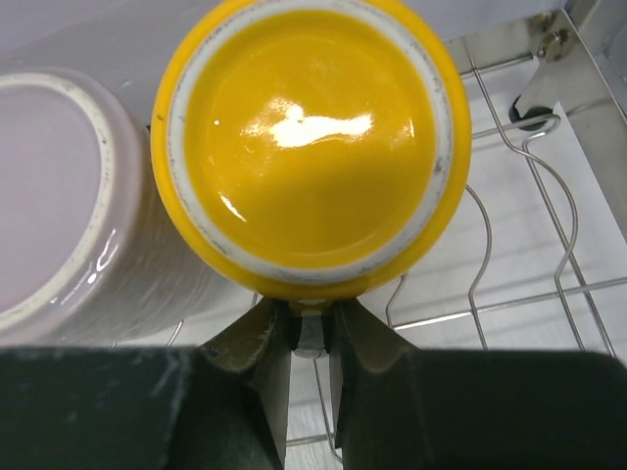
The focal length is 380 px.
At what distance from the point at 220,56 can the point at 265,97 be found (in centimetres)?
1.4

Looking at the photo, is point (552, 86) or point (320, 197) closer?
point (320, 197)

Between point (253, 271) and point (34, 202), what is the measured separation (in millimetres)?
82

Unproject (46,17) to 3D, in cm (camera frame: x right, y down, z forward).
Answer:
(-12.5, -10.3, 17.6)

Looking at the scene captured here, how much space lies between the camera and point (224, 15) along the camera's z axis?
3.51 inches

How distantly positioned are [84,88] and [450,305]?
19.8 cm

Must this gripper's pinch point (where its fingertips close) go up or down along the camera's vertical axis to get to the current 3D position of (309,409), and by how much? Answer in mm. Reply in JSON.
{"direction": "down", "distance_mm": 79}

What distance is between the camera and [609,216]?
0.692 ft

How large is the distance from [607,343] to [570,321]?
0.019 metres

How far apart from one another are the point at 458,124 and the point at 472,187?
0.515 feet

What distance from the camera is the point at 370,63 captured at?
0.290ft

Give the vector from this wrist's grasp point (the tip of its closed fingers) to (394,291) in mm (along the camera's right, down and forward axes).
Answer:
(48, 14, 72)

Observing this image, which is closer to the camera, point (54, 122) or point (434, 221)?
point (434, 221)

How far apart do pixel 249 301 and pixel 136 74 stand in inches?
5.82

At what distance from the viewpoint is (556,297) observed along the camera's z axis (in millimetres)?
206

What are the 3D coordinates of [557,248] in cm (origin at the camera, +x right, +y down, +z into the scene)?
(13.7, 0.6, 21.3)

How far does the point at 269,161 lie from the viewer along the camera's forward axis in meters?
0.094

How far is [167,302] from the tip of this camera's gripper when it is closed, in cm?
5.9

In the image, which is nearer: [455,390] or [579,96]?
[455,390]

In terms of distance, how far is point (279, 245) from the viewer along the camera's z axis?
0.310 feet

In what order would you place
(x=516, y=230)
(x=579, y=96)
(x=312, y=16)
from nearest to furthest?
(x=312, y=16)
(x=579, y=96)
(x=516, y=230)

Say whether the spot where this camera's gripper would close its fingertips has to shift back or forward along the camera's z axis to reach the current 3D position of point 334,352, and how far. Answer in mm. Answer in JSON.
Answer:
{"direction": "back", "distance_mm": 40}

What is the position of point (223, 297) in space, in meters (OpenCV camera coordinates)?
(-0.057, 0.037, 0.240)

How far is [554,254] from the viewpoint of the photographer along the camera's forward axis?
21.2 centimetres

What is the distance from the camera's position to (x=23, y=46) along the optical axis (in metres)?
0.186

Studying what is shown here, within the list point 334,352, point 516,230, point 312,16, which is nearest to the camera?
point 312,16

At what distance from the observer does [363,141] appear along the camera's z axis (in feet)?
0.300
